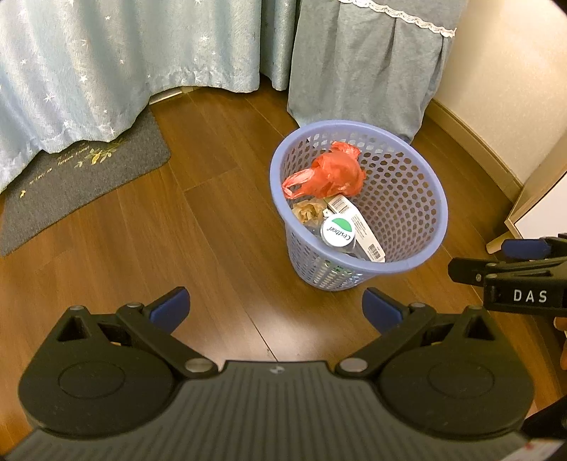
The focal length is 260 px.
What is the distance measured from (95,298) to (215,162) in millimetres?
380

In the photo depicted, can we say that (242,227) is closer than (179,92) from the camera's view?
Yes

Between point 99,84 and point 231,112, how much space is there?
36.0cm

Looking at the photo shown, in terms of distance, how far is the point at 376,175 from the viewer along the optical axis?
368 millimetres

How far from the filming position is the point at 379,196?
0.38 meters

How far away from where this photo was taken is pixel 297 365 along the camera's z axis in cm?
5.9

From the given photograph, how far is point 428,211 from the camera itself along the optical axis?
30.7 centimetres

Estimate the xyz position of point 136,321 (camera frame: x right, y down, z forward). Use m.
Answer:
(-0.048, 0.033, 0.073)

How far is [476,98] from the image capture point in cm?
58.7

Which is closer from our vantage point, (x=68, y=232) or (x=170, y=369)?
(x=170, y=369)

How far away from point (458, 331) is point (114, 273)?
507 millimetres

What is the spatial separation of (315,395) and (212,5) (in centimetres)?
74.8

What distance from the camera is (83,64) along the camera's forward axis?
1.140 feet

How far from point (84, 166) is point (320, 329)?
675 mm

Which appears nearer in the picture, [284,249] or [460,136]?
[284,249]

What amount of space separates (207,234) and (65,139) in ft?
1.65

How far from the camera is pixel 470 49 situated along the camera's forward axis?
51.0 cm

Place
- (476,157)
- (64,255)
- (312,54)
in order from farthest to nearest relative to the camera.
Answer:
(476,157) → (312,54) → (64,255)

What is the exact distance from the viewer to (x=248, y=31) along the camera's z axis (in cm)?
53.0

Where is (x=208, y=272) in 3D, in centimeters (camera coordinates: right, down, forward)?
(-12.3, 8.6, 42.9)

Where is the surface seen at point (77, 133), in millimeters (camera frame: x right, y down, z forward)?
(-531, -234, 496)

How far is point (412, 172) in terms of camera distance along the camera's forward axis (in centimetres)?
31.9

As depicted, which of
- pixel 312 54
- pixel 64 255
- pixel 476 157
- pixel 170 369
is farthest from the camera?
pixel 476 157
